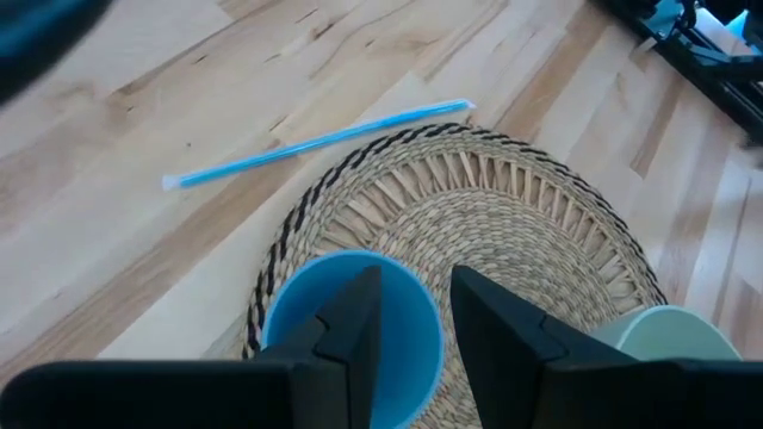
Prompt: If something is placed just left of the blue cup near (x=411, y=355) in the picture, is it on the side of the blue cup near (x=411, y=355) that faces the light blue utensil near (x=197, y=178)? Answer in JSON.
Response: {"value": "yes"}

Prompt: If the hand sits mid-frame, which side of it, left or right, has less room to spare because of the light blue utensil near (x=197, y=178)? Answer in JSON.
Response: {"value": "left"}

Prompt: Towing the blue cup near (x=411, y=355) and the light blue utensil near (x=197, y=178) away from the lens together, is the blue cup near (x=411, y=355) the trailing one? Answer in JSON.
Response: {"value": "yes"}

